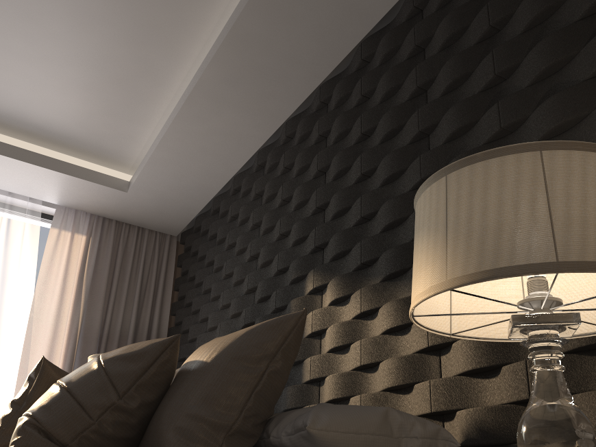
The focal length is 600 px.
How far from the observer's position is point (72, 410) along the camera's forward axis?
1.79m

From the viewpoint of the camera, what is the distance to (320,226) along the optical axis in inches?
110

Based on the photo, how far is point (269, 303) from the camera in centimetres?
320

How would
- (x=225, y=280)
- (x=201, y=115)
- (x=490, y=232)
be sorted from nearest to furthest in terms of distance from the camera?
1. (x=490, y=232)
2. (x=201, y=115)
3. (x=225, y=280)

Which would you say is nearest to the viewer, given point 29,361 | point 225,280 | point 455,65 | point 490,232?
point 490,232

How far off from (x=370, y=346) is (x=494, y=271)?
138 cm

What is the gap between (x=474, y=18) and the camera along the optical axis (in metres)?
2.07

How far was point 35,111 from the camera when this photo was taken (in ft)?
12.7

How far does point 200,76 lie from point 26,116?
4.70 feet

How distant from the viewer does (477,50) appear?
2.01 metres

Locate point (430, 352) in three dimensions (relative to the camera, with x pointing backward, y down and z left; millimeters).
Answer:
(-1927, 419, -429)

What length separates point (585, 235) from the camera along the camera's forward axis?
2.78 ft

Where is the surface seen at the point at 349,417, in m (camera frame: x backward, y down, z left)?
(-1.59, 0.51, -0.14)

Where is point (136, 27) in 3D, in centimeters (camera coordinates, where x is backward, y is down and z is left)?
(-310, -98, 80)

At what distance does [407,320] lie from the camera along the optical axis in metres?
2.03

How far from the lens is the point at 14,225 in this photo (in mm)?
4508

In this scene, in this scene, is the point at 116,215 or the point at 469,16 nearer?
the point at 469,16

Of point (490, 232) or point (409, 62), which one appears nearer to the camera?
point (490, 232)

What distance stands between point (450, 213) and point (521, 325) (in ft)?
0.73

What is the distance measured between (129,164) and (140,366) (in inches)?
112

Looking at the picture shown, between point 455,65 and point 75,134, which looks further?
point 75,134

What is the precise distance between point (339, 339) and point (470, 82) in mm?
1104

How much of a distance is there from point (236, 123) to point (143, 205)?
1448 millimetres
